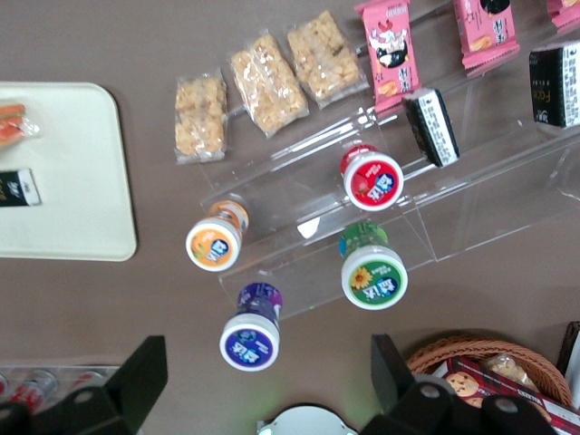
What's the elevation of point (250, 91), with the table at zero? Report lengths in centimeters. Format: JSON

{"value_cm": 3.1}

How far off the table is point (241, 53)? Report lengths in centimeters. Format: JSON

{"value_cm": 2.0}

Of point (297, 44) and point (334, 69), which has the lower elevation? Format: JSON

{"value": "point (297, 44)"}

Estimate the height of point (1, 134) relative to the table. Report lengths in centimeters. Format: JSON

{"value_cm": 3.3}

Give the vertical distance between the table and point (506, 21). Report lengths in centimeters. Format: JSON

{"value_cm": 6.3}

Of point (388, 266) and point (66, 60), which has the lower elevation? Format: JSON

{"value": "point (66, 60)"}

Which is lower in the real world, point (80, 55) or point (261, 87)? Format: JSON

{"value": "point (80, 55)"}

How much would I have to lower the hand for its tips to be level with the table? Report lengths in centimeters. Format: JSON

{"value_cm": 36.6}

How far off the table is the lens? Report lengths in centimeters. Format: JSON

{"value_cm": 49.4}

